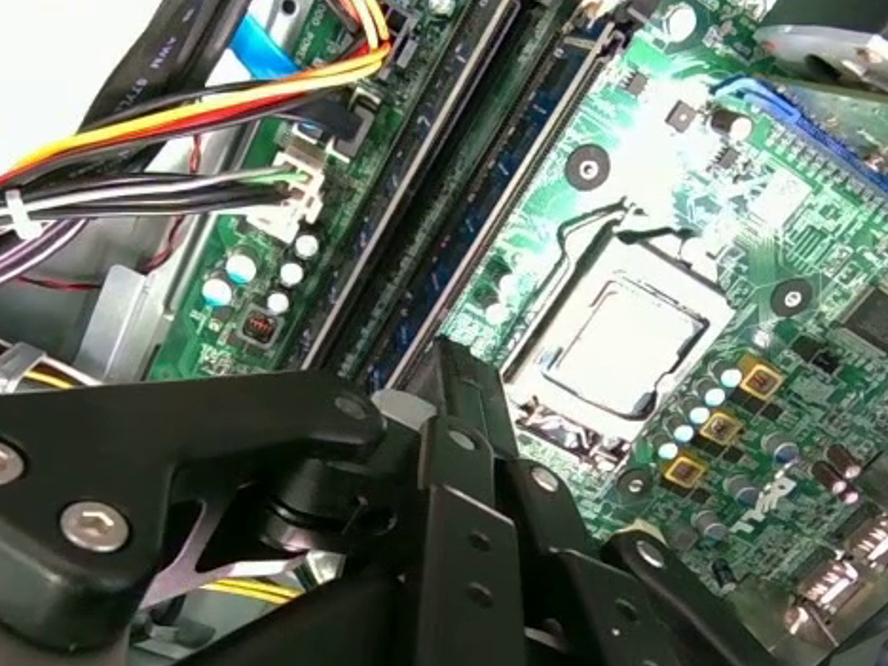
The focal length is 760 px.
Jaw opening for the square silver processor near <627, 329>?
around 2.5 in
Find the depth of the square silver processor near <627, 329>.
around 8.5 in
